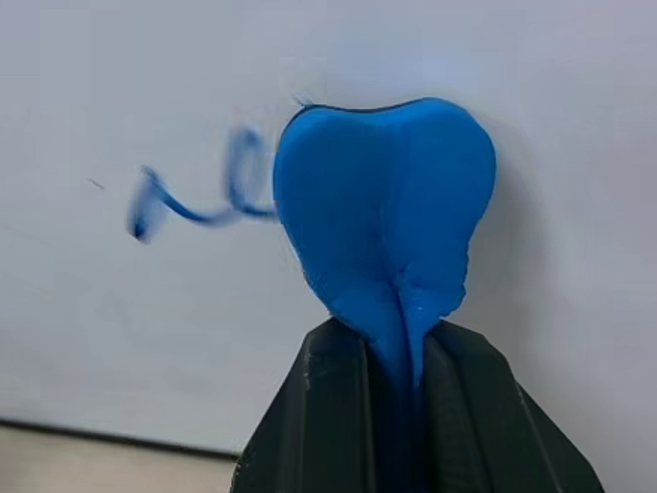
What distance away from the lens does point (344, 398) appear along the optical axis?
73mm

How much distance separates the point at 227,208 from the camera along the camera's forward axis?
0.12 meters

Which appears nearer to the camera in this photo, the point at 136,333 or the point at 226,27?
the point at 226,27

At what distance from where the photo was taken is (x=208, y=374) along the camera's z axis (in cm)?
14.8

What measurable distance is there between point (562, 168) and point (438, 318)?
3.5 centimetres

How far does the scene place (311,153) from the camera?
0.09m

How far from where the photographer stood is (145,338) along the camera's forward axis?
0.470ft

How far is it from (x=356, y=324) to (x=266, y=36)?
4.9 cm

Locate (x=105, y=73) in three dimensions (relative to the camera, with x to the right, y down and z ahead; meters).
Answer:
(-0.039, -0.030, 0.103)

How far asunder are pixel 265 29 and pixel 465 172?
39 millimetres

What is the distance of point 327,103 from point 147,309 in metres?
0.07

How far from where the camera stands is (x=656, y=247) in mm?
103

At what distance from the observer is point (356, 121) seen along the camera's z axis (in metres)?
0.09

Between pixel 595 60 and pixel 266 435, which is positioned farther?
pixel 595 60

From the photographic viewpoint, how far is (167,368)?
0.493 feet

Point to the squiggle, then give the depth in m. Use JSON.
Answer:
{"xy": [181, 209], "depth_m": 0.117}

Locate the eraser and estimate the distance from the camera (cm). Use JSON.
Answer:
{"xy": [387, 214], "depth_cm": 8.9}

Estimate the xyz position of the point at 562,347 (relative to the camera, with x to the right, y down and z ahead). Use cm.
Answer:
(4.7, 2.0, 11.8)

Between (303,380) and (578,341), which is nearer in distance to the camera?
(303,380)
